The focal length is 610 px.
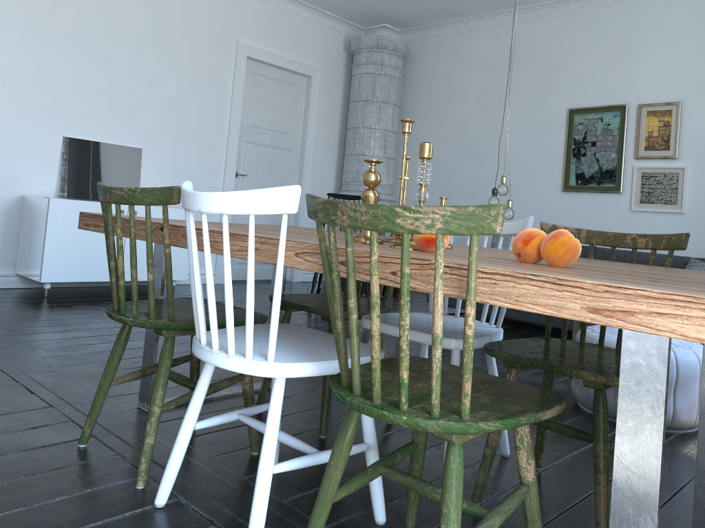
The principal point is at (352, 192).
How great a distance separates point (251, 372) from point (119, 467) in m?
0.71

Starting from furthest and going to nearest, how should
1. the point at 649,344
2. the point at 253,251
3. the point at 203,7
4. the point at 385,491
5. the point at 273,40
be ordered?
the point at 273,40, the point at 203,7, the point at 385,491, the point at 253,251, the point at 649,344

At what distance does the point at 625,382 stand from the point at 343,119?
640 cm

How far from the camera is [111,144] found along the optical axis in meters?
5.27

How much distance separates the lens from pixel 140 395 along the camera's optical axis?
228 cm

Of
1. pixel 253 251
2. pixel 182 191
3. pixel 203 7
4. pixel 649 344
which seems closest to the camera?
pixel 649 344

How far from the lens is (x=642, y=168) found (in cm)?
540

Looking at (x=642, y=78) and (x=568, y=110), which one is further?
(x=568, y=110)

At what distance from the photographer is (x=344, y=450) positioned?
1.25 metres

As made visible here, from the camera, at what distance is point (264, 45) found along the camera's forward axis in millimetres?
6452

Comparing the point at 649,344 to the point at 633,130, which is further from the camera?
the point at 633,130

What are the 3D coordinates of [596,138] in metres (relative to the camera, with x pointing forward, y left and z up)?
(5.71, -2.30, 0.50)

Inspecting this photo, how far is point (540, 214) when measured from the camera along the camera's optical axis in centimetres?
602

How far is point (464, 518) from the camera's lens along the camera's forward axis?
1641 millimetres

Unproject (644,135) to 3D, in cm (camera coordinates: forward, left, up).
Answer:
(541, -260, 51)

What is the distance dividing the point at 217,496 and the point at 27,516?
45 centimetres

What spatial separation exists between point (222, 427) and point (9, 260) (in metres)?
3.40

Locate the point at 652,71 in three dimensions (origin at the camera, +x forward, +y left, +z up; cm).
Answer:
(543, -268, 108)

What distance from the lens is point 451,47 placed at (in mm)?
6946

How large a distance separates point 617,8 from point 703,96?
3.88 ft

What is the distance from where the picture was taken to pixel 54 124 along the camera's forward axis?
16.2 ft

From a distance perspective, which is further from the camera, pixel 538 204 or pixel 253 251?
pixel 538 204

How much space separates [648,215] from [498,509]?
477 cm
